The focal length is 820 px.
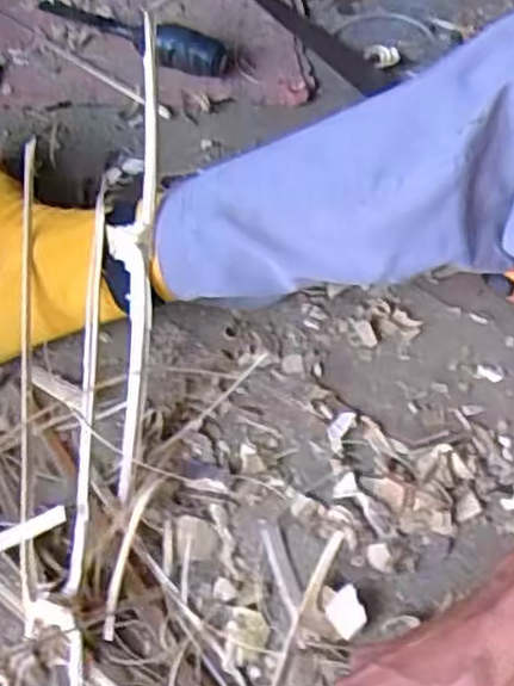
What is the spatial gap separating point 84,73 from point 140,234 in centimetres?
29.8

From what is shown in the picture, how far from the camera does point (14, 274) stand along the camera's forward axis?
1.702 ft

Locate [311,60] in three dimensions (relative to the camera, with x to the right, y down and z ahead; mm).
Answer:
(51, -263, 742)

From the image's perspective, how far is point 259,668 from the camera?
0.464 metres

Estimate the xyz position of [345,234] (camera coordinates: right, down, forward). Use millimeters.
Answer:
(50, -62, 462)

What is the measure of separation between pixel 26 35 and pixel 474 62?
1.533 feet

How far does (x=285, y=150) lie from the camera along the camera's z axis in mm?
473

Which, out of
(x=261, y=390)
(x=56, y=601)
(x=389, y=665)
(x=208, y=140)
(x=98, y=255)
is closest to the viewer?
(x=389, y=665)

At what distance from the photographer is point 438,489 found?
0.518 metres

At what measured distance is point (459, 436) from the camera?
0.543 metres

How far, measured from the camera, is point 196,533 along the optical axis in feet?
1.634

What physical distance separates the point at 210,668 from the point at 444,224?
270 mm

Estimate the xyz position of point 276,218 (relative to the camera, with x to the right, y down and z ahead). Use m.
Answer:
(0.011, -0.072, 0.470)

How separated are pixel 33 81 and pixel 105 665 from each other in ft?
1.627

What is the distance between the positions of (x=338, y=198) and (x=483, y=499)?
0.694 feet

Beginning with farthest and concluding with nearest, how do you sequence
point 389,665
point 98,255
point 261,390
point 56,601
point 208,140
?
point 208,140
point 261,390
point 98,255
point 56,601
point 389,665

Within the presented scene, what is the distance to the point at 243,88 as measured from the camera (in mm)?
719

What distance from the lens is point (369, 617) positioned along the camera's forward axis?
18.82 inches

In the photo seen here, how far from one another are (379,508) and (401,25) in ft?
1.661

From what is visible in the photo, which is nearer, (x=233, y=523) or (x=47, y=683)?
(x=47, y=683)

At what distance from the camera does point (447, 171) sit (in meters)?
0.421
